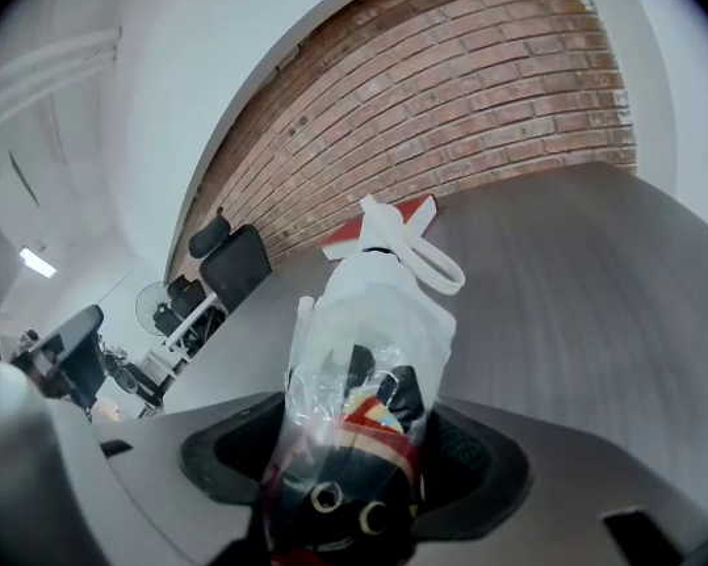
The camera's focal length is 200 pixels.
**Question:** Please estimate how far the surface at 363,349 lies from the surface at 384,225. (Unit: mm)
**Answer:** About 79 mm.

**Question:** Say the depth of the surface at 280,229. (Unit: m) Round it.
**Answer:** Roughly 1.10 m from the viewpoint.

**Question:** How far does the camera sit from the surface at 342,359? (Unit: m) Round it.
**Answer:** It's roughly 0.06 m from the lens.

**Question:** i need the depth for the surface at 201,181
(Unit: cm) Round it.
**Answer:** I'd say 108 cm.

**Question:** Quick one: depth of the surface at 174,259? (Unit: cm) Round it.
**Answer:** Roughly 222 cm from the viewpoint.

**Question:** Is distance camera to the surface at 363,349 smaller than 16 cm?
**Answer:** Yes

